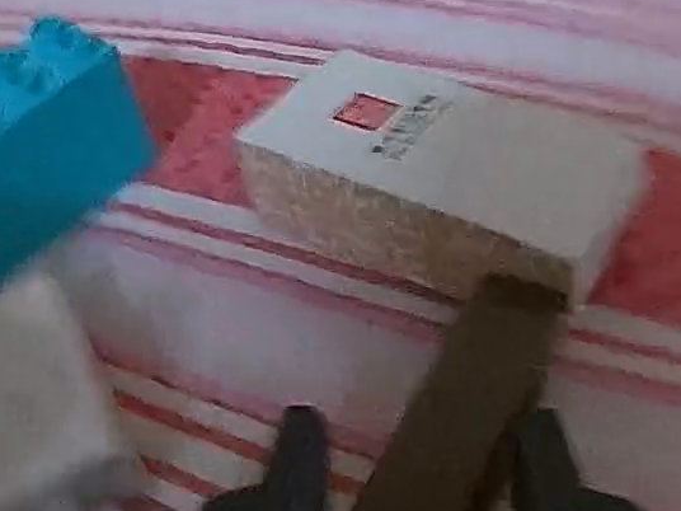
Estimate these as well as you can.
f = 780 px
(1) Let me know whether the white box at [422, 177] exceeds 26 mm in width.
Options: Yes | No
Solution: Yes
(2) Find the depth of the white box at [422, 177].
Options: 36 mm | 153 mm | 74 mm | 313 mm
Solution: 153 mm
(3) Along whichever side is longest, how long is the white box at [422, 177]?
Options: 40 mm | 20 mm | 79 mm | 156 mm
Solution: 79 mm
